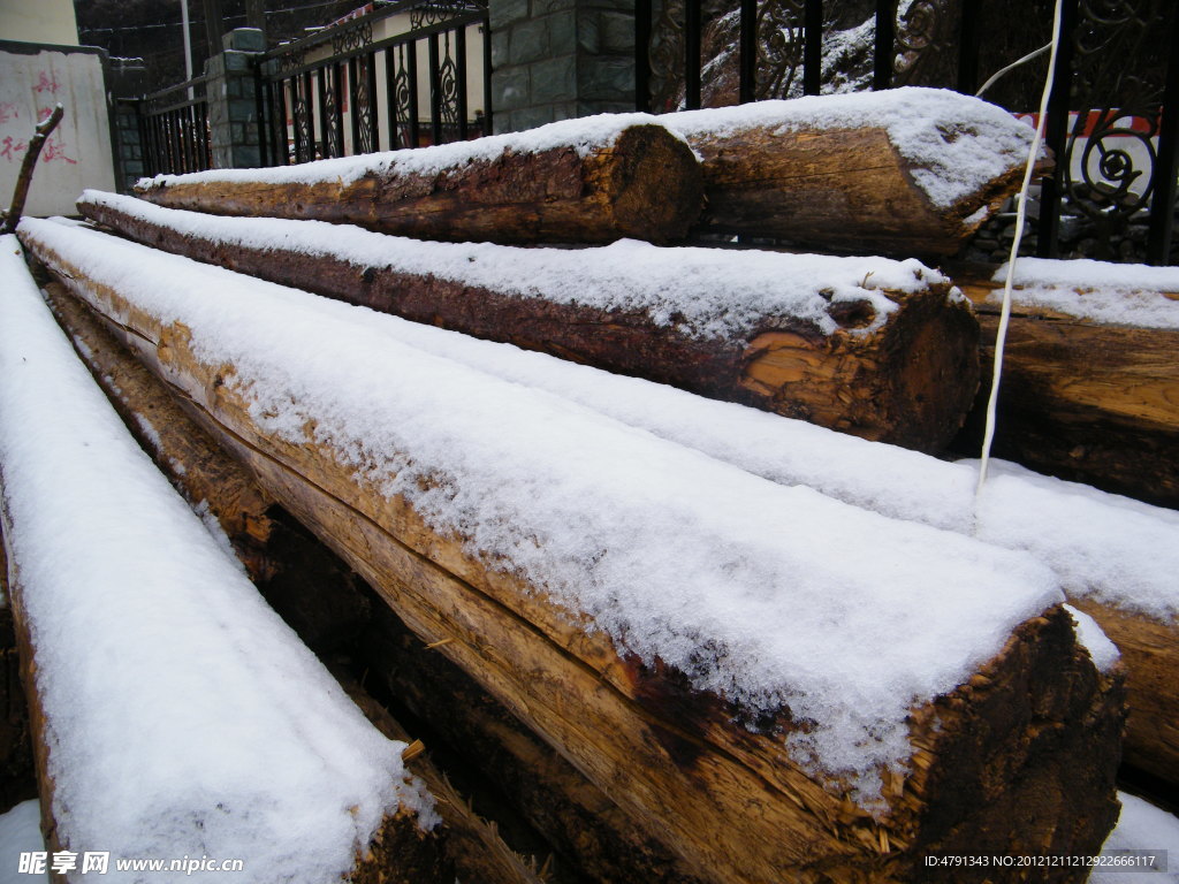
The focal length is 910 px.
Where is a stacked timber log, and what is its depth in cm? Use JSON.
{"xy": [644, 311], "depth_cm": 226.5}
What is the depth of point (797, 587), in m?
1.208
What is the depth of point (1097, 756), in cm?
123.5
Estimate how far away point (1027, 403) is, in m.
2.221
